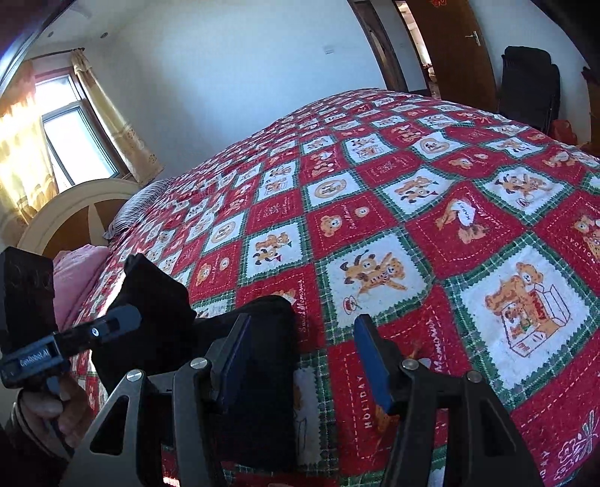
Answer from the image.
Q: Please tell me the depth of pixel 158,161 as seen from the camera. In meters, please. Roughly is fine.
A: It's about 1.63 meters away.
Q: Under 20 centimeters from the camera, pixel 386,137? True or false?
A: false
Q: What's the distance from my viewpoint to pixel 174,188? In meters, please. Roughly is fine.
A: It's about 1.16 meters away.
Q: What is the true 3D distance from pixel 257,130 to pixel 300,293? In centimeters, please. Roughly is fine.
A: I'd say 231 centimeters.
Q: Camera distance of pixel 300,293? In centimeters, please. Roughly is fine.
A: Estimated at 22 centimeters.
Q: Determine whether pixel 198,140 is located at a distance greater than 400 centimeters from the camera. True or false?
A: false
